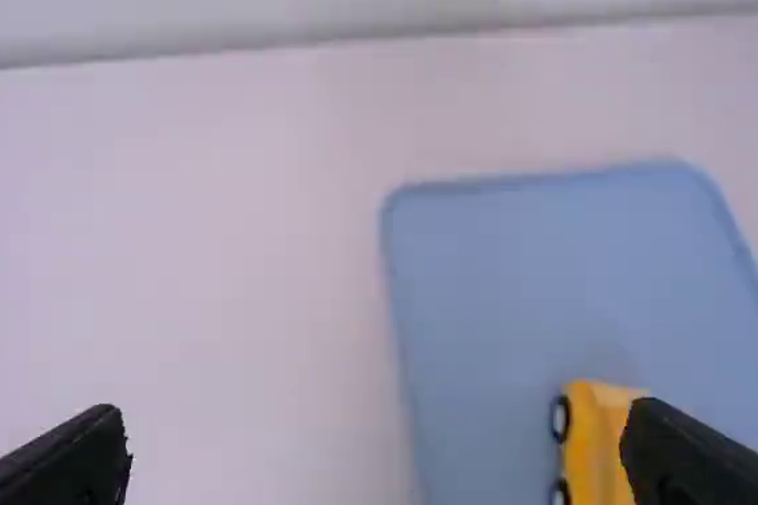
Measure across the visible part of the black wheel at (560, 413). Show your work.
Physical size ~ 2.9 cm
Opposite edges: (560, 396), (560, 444)
Size in pixels = 444 - 396 = 48 px
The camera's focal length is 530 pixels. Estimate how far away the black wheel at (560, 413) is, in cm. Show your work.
Depth = focal length * physical size / size in pixels = 530 * 2.9 / 48 = 32.0 cm
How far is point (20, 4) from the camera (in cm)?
40.9
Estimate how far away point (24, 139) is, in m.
0.405
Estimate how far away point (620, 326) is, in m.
0.364
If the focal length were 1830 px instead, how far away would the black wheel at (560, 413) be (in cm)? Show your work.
Depth = focal length * physical size / size in pixels = 1830 * 2.9 / 48 = 110.6 cm
